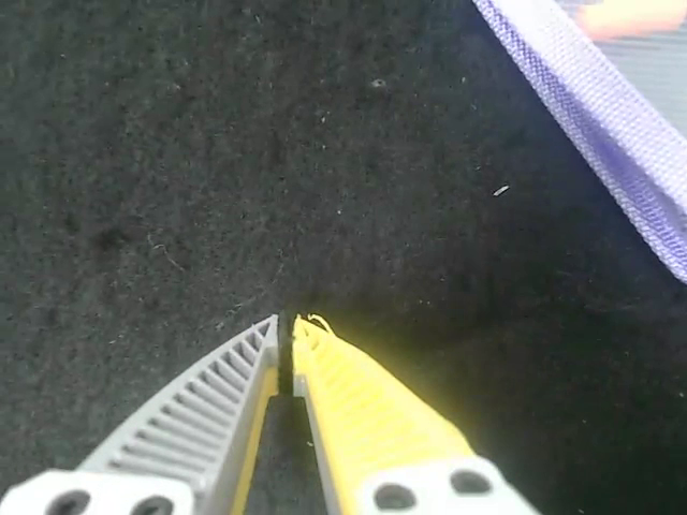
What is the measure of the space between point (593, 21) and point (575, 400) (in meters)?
0.071

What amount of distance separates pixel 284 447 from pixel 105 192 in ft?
0.188

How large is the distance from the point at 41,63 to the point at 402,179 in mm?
67

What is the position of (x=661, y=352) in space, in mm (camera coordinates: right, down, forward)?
(58, 17, 89)

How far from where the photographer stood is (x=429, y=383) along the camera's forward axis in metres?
0.088

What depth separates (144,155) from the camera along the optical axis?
0.087 meters

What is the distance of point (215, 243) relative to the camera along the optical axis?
88 mm

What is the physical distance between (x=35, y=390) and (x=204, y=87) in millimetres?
64

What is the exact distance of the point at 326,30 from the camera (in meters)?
0.086

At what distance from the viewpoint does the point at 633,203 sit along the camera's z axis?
8.6cm

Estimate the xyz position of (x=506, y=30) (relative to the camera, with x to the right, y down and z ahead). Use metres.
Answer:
(0.028, -0.039, 0.084)

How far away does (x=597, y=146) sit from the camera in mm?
85

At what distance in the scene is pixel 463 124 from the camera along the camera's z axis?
87mm

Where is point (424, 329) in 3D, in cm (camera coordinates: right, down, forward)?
(1.5, 1.3, 8.8)

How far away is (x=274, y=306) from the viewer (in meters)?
0.088

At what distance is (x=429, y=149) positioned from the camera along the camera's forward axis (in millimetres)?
87

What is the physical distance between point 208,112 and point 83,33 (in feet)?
0.084

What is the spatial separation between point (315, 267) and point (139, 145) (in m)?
0.038
